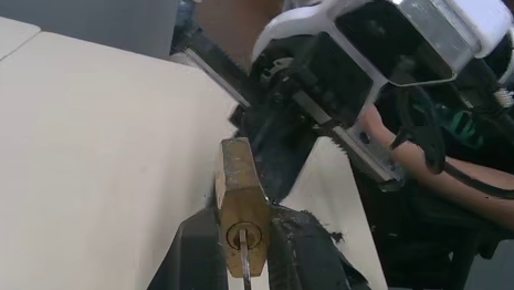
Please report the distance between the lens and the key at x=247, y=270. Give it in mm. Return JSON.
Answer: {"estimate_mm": 94}
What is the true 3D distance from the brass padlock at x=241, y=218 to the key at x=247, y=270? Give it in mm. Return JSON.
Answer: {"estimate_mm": 11}
